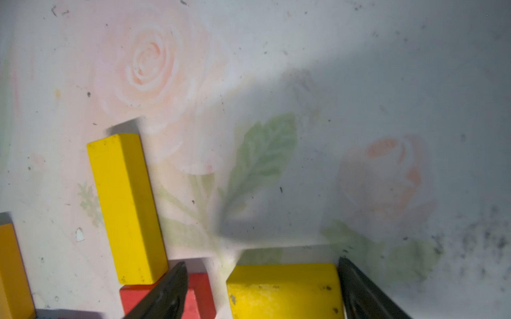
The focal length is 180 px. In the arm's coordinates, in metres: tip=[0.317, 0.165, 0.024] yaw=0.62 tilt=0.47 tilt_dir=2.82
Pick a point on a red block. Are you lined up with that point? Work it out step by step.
Red block: pixel (198, 293)
Going straight down, the gripper lands at: (263, 253)
Gap right in the picture ≈ -0.037 m
Gap up in the picture ≈ -0.023 m
Picture right, in the arm's axes = (cos(yaw), sin(yaw)) = (cos(0.62), sin(0.62)) = (0.814, 0.581)
Picture up, in the arm's axes = (-sin(yaw), cos(yaw)) = (-0.581, 0.814)
Move = gap right × picture right + gap up × picture up = -0.037 × (0.814, 0.581) + (-0.023) × (-0.581, 0.814) = (-0.017, -0.040) m
Target = tip + move = (0.317, 0.165) + (-0.017, -0.040) = (0.300, 0.125) m
Length of the move = √((-0.017)² + (-0.040)²) = 0.043 m
Lined up (within 0.02 m)? 0.043 ≥ 0.02, so no
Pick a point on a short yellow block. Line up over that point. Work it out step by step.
Short yellow block: pixel (285, 290)
Going straight down, the gripper lands at: (263, 253)
Gap right in the picture ≈ 0.015 m
Gap up in the picture ≈ -0.007 m
Picture right, in the arm's axes = (cos(yaw), sin(yaw)) = (cos(0.62), sin(0.62)) = (0.814, 0.581)
Picture up, in the arm's axes = (-sin(yaw), cos(yaw)) = (-0.581, 0.814)
Move = gap right × picture right + gap up × picture up = 0.015 × (0.814, 0.581) + (-0.007) × (-0.581, 0.814) = (0.016, 0.003) m
Target = tip + move = (0.317, 0.165) + (0.016, 0.003) = (0.333, 0.168) m
Length of the move = √(0.016² + 0.003²) = 0.016 m
Lined up before the move (within 0.02 m)? 0.016 < 0.02, so yes
